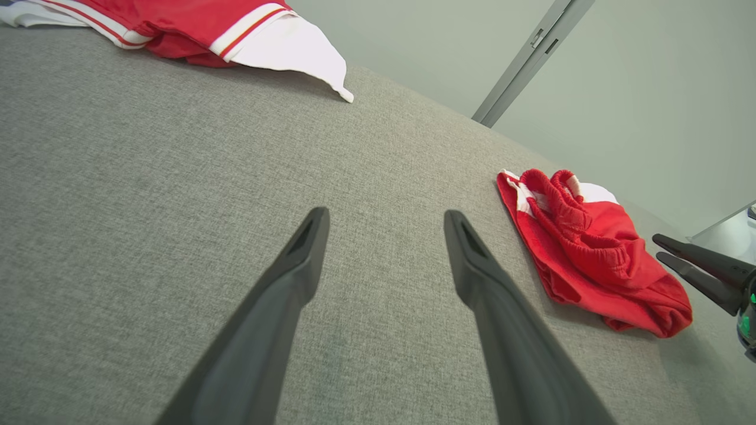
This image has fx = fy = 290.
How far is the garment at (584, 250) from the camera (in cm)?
23.8
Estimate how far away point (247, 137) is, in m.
0.203
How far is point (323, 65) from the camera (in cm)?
27.7
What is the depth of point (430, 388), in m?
0.151
